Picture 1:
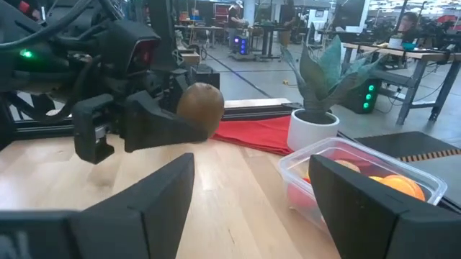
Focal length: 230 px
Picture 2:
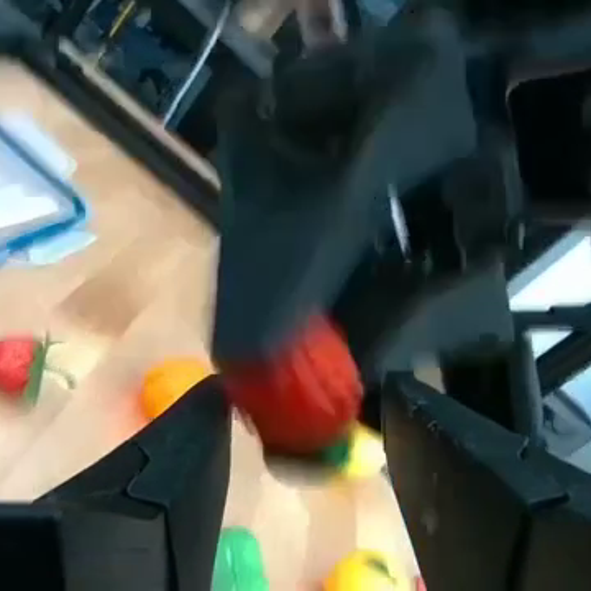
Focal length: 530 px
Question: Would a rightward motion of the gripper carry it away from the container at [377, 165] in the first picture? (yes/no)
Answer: No.

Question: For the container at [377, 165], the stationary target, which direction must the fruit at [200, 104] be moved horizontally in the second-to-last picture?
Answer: Right.

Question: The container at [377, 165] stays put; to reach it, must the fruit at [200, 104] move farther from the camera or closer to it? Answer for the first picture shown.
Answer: Farther.

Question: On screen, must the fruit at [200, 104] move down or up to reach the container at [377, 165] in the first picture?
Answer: Down.

